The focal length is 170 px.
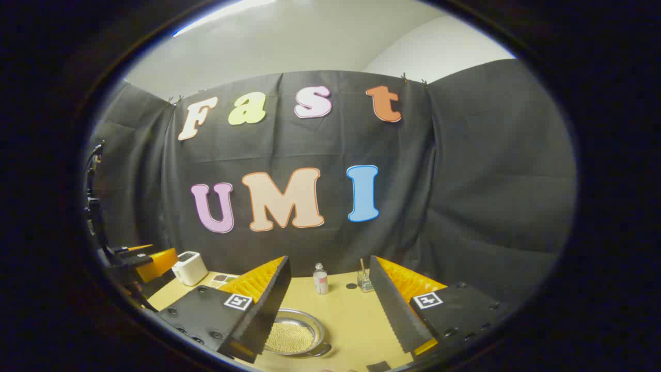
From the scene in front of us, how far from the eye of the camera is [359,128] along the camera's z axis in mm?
796

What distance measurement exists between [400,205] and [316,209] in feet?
1.42

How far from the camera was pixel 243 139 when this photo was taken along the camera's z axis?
716 mm

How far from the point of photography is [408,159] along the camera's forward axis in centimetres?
81.3

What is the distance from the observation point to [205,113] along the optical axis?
649mm

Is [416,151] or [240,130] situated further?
[416,151]

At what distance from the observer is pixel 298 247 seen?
783mm

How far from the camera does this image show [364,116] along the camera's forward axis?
79.9cm

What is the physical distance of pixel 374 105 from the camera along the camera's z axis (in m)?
0.81

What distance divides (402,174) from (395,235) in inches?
14.92

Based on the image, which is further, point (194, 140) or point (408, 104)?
point (408, 104)

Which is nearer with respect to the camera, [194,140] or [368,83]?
[194,140]

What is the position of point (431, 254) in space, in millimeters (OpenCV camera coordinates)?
(579, 419, 760)

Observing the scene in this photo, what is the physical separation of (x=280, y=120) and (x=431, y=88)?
1010 mm

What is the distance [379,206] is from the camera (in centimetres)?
83.0

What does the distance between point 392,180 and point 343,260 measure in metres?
0.55

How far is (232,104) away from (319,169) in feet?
2.17

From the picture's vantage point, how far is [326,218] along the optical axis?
795 mm

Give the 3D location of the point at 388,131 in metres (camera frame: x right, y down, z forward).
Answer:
(0.313, -0.365, 0.819)

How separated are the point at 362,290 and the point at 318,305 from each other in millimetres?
213

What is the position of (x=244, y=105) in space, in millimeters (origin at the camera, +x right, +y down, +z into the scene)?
(-472, -524, 705)
